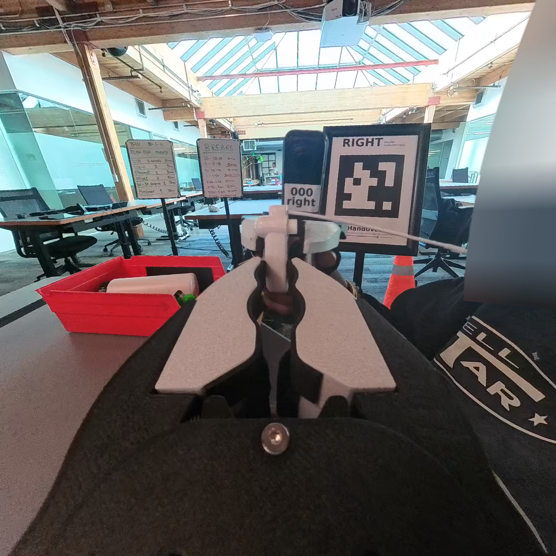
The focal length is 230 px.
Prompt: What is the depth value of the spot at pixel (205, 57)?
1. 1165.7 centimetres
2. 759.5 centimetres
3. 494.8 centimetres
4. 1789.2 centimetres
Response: 3.

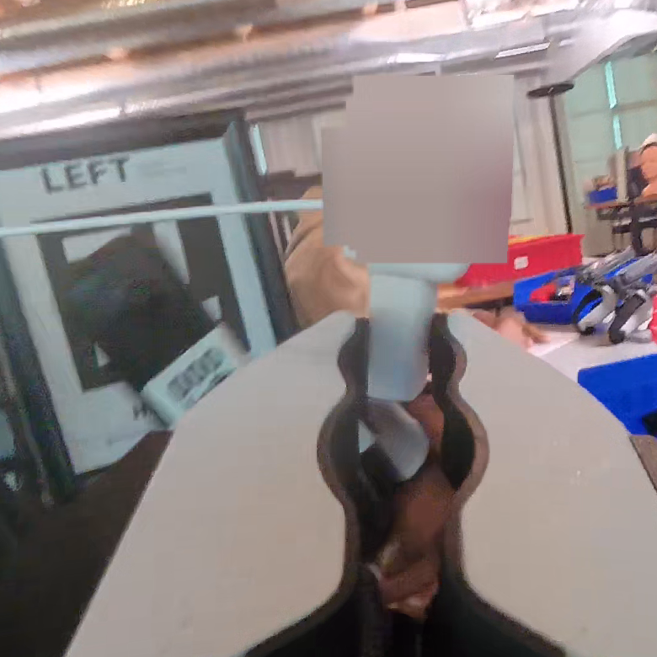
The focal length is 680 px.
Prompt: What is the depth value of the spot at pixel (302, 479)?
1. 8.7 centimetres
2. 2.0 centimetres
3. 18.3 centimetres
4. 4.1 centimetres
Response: 1.

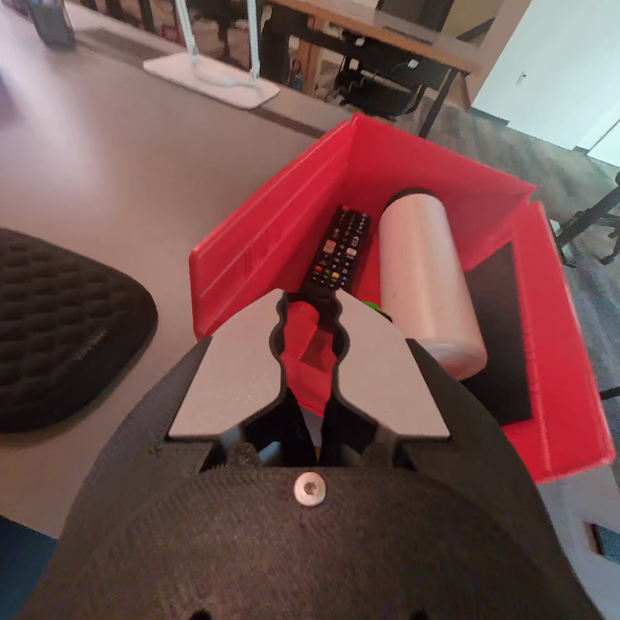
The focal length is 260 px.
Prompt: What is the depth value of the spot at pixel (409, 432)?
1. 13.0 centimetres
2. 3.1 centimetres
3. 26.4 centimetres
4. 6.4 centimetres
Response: 4.

